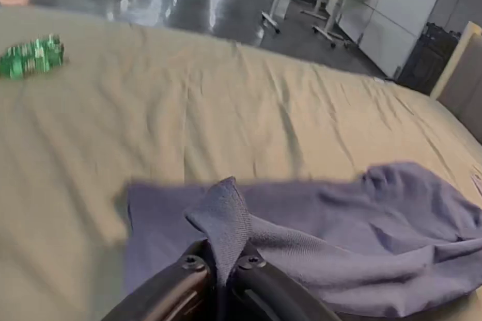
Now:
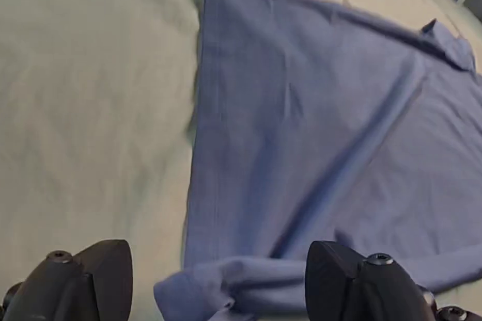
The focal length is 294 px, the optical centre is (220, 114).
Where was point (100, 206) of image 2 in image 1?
out of view
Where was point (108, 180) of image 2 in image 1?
out of view
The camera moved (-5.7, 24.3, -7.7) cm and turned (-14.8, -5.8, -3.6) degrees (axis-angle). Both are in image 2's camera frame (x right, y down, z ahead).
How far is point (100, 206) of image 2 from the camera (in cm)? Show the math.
Match in image 1: out of view, so can't triangulate
Depth ≈ 17.2 cm
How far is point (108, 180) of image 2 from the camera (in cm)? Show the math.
Match in image 1: out of view, so can't triangulate
Depth ≈ 18.4 cm
